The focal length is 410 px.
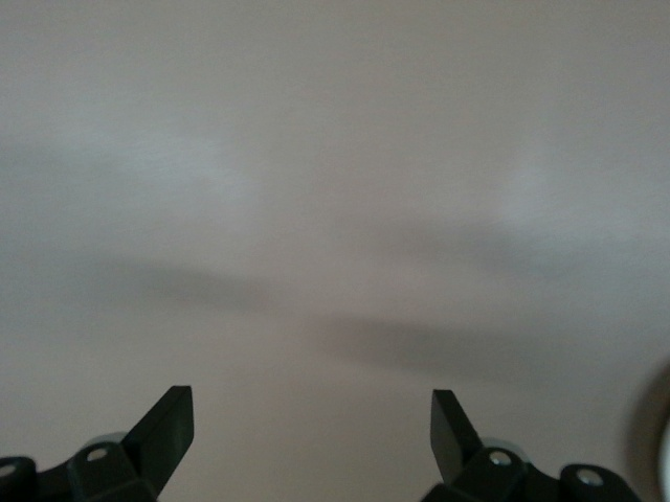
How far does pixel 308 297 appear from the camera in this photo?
313 millimetres

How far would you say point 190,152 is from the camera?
30.0 cm

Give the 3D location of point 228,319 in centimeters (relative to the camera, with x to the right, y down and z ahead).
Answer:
(-8.5, 5.0, 31.5)

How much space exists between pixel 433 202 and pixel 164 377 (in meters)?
0.251

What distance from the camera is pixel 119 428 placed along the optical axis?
0.327m

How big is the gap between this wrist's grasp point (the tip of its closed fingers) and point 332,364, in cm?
15.8

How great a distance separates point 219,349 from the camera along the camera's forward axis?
318mm

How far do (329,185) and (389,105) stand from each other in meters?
0.074

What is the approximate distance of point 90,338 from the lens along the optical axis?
0.318 metres

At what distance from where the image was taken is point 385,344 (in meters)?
0.318

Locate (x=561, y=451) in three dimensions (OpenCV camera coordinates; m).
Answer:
(0.183, 0.161, 0.330)

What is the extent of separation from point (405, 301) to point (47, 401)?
0.980 feet

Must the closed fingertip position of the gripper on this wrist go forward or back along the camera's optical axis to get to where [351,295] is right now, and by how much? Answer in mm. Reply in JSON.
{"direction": "forward", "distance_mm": 149}

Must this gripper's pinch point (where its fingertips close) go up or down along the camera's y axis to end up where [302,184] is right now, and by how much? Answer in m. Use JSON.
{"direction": "up", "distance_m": 0.115}

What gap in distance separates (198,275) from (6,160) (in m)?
0.166

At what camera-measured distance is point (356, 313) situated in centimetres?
31.5

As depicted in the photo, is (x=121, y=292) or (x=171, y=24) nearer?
(x=171, y=24)

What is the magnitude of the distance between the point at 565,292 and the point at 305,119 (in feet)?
0.784

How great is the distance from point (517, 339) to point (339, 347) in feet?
0.460

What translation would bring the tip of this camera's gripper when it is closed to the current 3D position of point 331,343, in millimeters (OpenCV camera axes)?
(5, 7, 154)

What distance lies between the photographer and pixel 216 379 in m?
0.321

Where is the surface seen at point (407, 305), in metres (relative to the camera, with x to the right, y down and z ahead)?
(0.054, 0.039, 0.314)

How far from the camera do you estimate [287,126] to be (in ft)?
0.978
